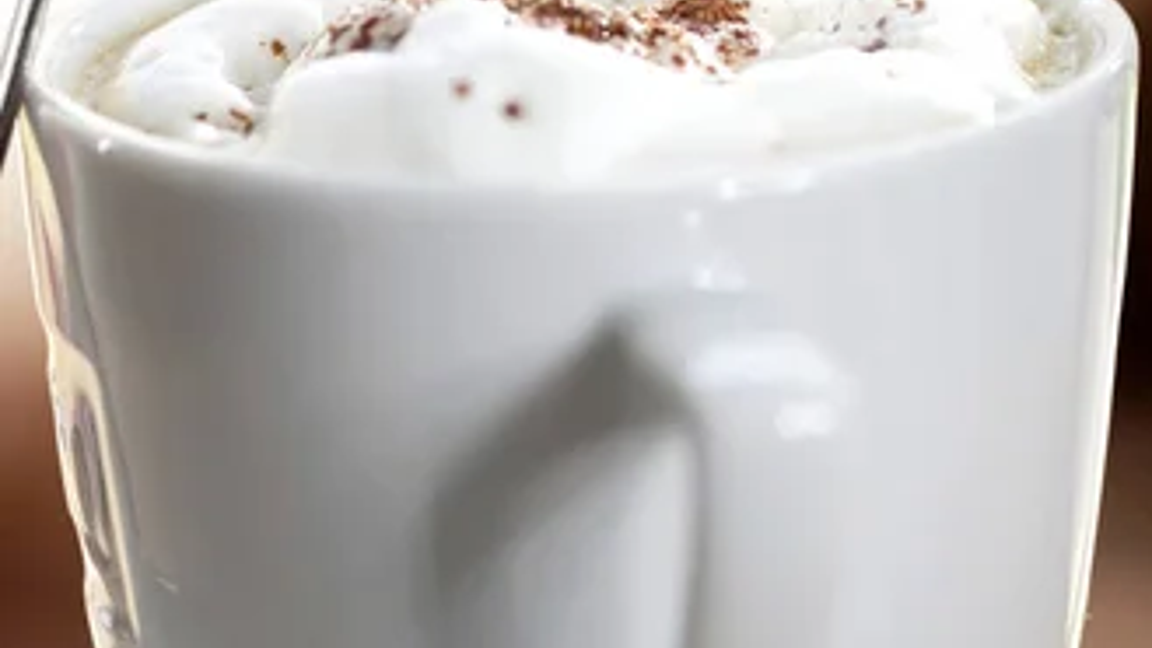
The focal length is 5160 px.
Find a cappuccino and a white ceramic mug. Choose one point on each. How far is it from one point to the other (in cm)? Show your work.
Cappuccino: pixel (600, 54), depth ≈ 39.7 cm
White ceramic mug: pixel (586, 604), depth ≈ 39.6 cm
Offset in the image plane ≈ 4.2 cm
Depth offset = 39.7 - 39.6 = 0.1 cm
Total distance = √(offset in the image plane² + depth offset²) = √(4.2² + 0.1²) = 4.2 cm
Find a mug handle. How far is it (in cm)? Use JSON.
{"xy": [740, 621], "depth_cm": 38.0}
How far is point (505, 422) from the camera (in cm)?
39.2
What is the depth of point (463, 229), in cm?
38.7
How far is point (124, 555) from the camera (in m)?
0.423
